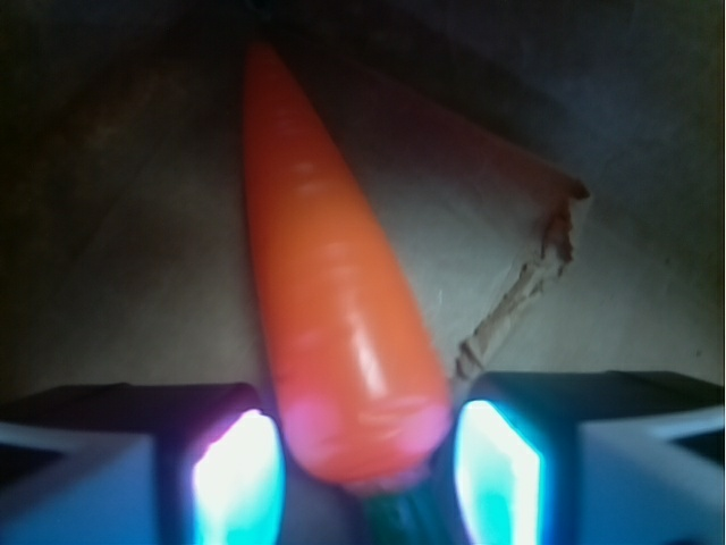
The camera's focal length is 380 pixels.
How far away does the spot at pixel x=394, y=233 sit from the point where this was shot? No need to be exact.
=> 96 millimeters.
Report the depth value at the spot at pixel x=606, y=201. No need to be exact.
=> 102 millimeters.
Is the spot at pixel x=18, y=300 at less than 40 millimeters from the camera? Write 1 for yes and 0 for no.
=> 0
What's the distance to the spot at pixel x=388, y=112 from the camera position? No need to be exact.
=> 96 millimeters.
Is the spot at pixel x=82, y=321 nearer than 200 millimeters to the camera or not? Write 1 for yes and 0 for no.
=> 1
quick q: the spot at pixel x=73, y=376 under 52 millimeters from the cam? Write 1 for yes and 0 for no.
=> 0
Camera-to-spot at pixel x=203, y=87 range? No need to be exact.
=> 95 millimeters.
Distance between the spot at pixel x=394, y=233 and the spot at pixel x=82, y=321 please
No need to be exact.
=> 77 millimeters.
